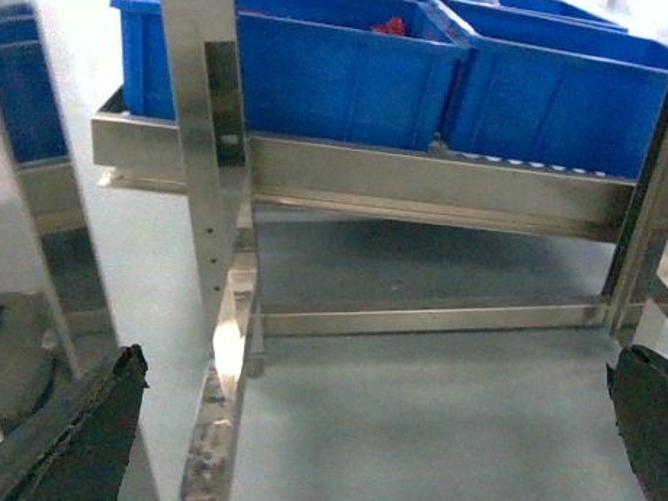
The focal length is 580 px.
<question>Range to the spot at pixel (71, 455)? Answer in a sentence.</question>
<answer>The spot at pixel (71, 455) appears at a camera distance of 7.8 cm.</answer>
<question>What's the range from the camera to the spot at pixel (84, 439)? Answer in a sentence.</question>
<answer>By my estimate, the spot at pixel (84, 439) is 8.0 cm from the camera.</answer>
<question>Tell me the distance from the viewpoint to the spot at pixel (273, 160). Answer in a sentence.</question>
<answer>The spot at pixel (273, 160) lies at roughly 81.1 cm from the camera.</answer>
<question>How far away does the spot at pixel (174, 148) sit from the point where this was shot? Answer in a sentence.</question>
<answer>The estimated depth of the spot at pixel (174, 148) from the camera is 79.3 cm.</answer>
